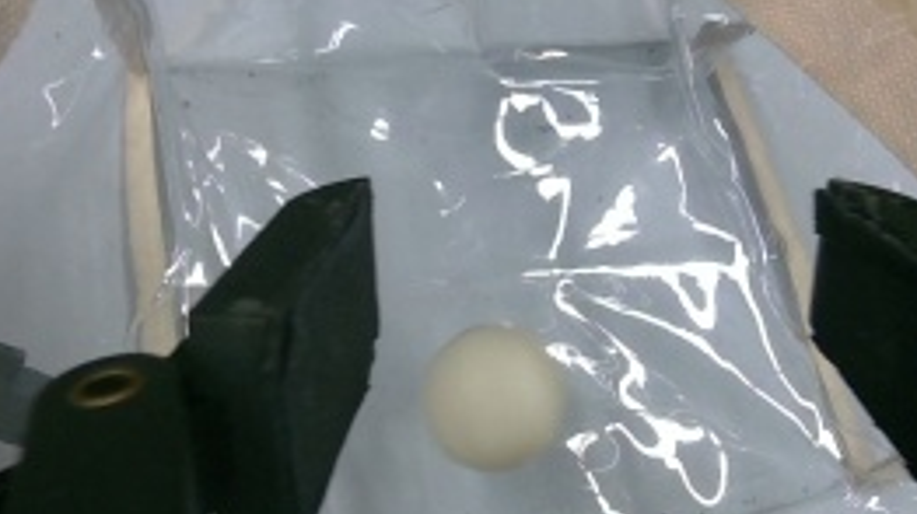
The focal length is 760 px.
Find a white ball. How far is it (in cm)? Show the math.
Position in the image: (495, 389)
Opposite edges: (452, 345), (536, 453)
Size in the image = √((536 - 452)² + (453 - 345)²) = 137 px
Physical size ≈ 4.7 cm
Distance from the camera = focal length · physical size / size in the image = 760 · 4.7 / 137 = 26.1 cm
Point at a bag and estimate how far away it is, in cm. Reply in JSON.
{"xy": [526, 64], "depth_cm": 32.3}
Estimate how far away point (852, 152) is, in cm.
34.4
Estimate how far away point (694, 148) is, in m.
0.328
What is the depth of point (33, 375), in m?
0.178
